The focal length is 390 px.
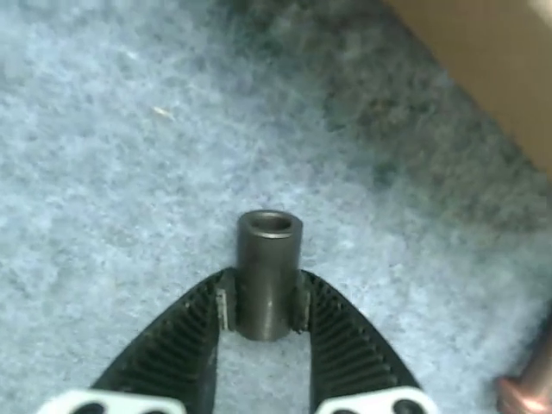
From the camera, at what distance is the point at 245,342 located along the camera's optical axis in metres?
0.130

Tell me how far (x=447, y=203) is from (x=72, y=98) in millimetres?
108

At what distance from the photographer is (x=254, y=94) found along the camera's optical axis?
103 millimetres

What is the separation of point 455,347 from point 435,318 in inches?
0.53

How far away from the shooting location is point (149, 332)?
0.089 meters

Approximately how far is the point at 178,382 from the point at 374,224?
6.7cm

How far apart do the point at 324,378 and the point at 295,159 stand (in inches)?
2.23

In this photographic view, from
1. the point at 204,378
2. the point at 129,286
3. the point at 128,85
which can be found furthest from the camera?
the point at 129,286

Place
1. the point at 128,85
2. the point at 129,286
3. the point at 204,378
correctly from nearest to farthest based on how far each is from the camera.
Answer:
the point at 204,378
the point at 128,85
the point at 129,286

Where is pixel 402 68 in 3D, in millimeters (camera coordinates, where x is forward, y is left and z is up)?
(100, -30, 36)

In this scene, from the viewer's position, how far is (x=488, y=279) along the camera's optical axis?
0.120 m

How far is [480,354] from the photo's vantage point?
0.425ft

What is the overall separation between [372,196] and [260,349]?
0.209 ft

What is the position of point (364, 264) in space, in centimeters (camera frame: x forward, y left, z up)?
(11.9, -2.4, -1.7)

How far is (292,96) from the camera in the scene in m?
0.103

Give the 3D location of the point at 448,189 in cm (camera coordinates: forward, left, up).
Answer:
(11.1, -4.6, 0.5)

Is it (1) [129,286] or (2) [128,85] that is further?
(1) [129,286]

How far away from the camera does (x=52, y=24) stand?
9.8 cm

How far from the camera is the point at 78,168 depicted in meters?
0.111

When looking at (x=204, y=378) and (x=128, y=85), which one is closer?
(x=204, y=378)

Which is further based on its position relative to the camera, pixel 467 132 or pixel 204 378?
pixel 467 132

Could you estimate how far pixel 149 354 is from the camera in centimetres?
8.4

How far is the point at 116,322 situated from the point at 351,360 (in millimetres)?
82
